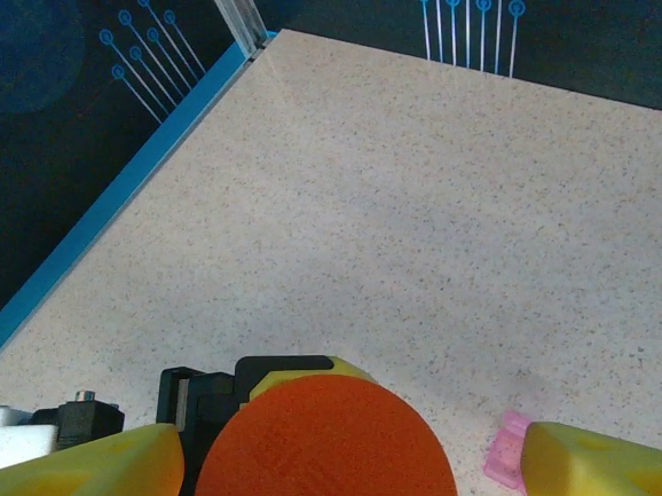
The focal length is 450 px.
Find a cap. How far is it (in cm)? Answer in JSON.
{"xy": [320, 441], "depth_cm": 8.6}
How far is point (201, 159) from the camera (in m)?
0.611
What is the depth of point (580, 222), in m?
0.430
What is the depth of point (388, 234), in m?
0.481
